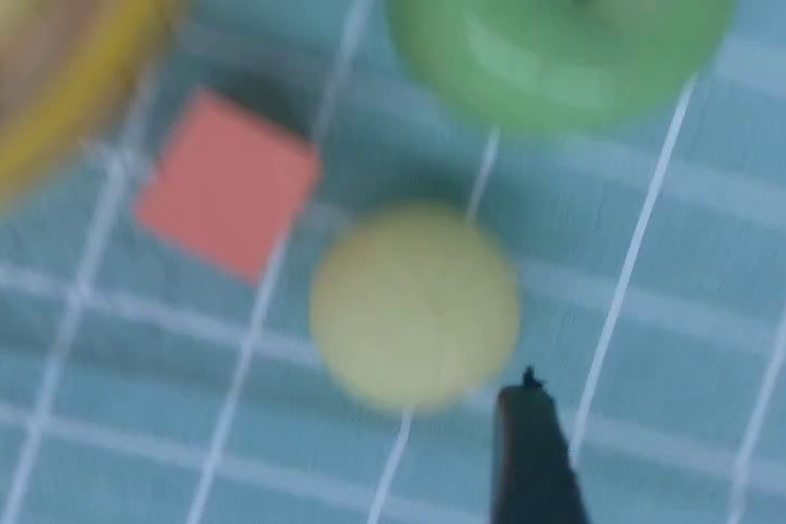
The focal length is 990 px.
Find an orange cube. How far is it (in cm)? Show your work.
Position in the image: (224, 198)
Edge pixels: (194, 256), (264, 119)
Size in pixels = √((264 - 194)² + (256 - 119)²) = 154 px
Actual size ≈ 3.9 cm
Depth = focal length · actual size / size in pixels = 990 · 3.9 / 154 = 25.1 cm
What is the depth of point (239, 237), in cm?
25.1
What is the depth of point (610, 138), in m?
0.293
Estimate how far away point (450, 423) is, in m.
0.290
